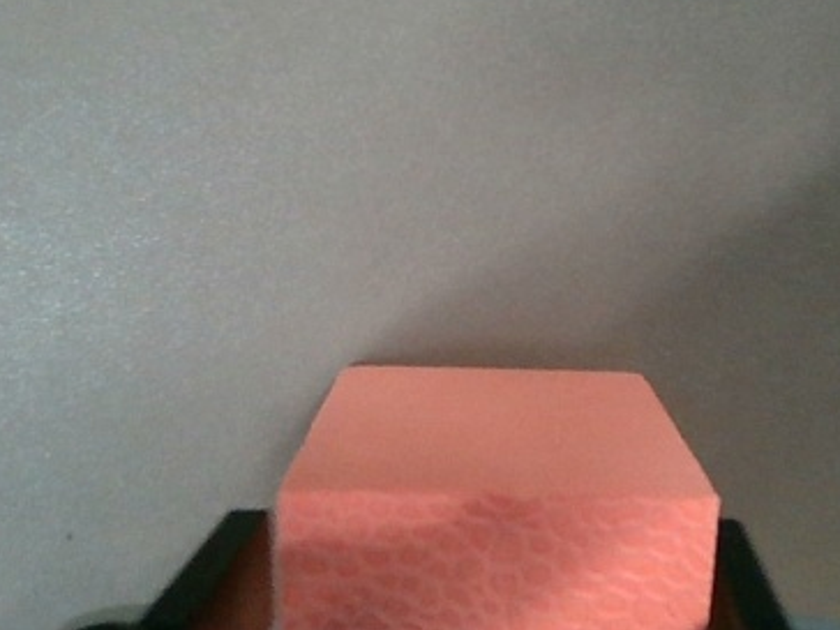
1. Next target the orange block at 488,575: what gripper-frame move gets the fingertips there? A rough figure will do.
right by 4 mm, up by 22 mm and back by 46 mm
